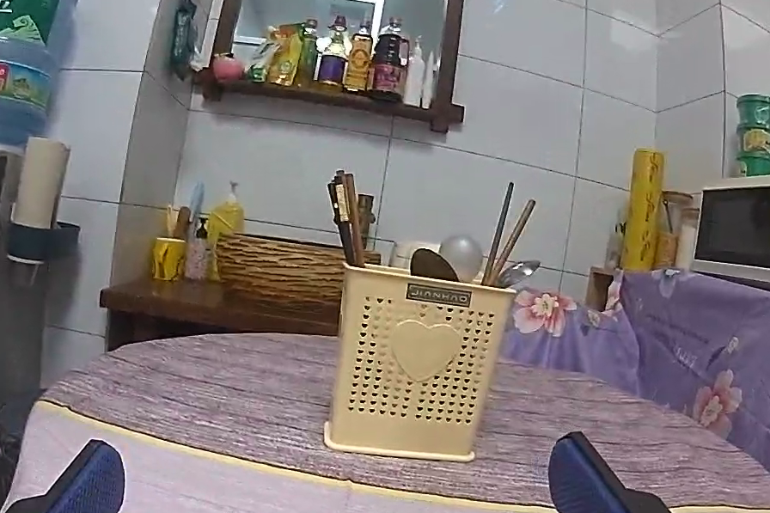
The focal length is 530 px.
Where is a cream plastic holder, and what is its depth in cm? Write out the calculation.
Pixel: (419, 343)
Endpoints: (339, 356), (493, 375)
Size in the image = √((493 − 339)² + (375 − 356)²) = 155 px
Physical size ≈ 13.0 cm
Depth = focal length × physical size / size in the image = 530 × 13.0 / 155 = 44.5 cm
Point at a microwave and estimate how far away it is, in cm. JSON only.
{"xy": [763, 227], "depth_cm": 87.8}
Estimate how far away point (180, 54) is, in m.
1.142
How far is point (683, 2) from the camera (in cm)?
126.1
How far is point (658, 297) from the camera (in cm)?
113.9
